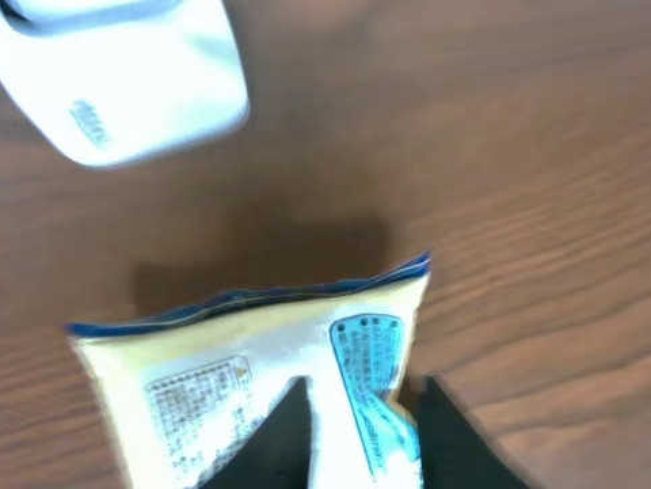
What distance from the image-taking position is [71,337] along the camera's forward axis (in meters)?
0.203

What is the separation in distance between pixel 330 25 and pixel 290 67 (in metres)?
0.038

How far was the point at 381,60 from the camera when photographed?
0.253 m

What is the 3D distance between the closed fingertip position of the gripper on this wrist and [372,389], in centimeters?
5.9

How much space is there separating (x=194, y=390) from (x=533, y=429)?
0.511 ft

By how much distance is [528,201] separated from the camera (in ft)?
0.764

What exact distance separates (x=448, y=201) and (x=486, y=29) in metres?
0.121

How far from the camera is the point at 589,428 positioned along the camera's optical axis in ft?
0.660

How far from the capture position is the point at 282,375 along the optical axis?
15.1cm

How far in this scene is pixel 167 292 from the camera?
0.210 meters

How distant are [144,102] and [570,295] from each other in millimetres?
222

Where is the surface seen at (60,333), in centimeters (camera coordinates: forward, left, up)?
(20.3, 11.7, -3.9)

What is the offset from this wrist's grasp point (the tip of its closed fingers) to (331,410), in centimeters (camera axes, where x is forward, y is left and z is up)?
(5.2, 0.4, -2.2)

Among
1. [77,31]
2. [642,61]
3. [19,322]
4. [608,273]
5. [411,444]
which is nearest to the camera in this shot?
[411,444]

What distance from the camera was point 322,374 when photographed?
5.93 inches

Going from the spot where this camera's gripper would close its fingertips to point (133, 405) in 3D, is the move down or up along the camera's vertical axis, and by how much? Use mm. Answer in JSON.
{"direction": "down", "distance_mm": 20}

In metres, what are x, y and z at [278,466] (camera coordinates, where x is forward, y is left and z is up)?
(0.073, 0.008, -0.037)

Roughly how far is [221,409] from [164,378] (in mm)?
22

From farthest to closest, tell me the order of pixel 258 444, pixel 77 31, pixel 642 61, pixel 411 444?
pixel 642 61
pixel 77 31
pixel 411 444
pixel 258 444

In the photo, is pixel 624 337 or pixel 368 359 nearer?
pixel 368 359

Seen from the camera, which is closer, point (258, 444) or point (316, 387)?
point (258, 444)

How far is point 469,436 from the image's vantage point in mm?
68

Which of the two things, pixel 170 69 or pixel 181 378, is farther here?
pixel 170 69

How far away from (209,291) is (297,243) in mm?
47

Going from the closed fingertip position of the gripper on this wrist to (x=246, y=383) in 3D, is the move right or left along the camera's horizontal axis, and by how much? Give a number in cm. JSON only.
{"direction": "left", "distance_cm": 3.3}

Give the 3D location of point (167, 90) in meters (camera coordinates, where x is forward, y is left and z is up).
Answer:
(0.188, 0.065, 0.064)

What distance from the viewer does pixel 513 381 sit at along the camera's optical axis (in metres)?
0.206
